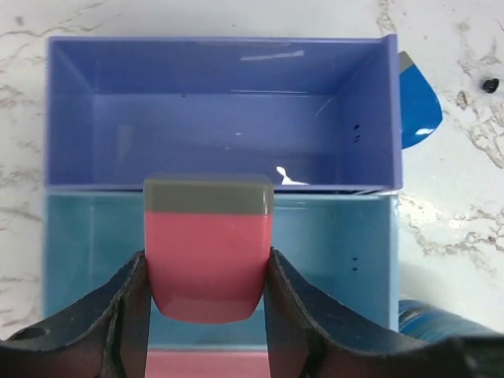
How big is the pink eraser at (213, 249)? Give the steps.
Actual span ≈ 4.2 cm
Edges: (145, 249), (269, 249)
Span in the image = 269 − 145 = 124 px
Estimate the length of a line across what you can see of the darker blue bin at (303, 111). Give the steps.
Actual span ≈ 16.9 cm
Edges: (47, 115), (399, 113)
Span in the image = √((399 − 47)² + (115 − 113)²) = 352 px
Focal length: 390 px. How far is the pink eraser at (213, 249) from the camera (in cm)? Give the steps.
Depth = focal length × actual span / span in the image = 390 × 4.2 / 124 = 13.2 cm
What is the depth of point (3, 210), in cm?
25.2
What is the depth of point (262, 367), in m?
0.254
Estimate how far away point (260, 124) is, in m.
0.255
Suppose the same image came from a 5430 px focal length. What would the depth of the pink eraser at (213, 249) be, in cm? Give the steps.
Depth = focal length × actual span / span in the image = 5430 × 4.2 / 124 = 183.9 cm
